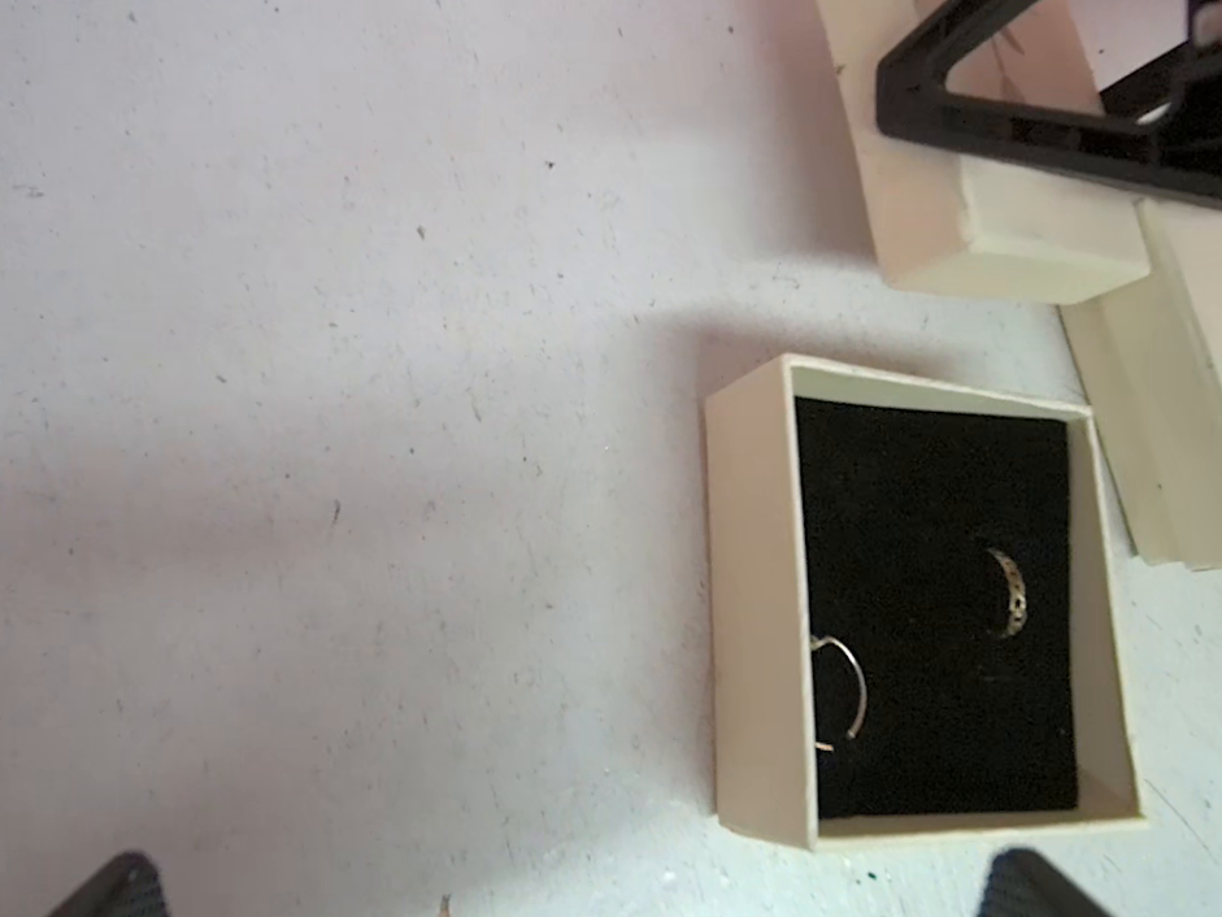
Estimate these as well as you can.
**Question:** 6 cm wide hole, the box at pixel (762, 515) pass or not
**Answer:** No.

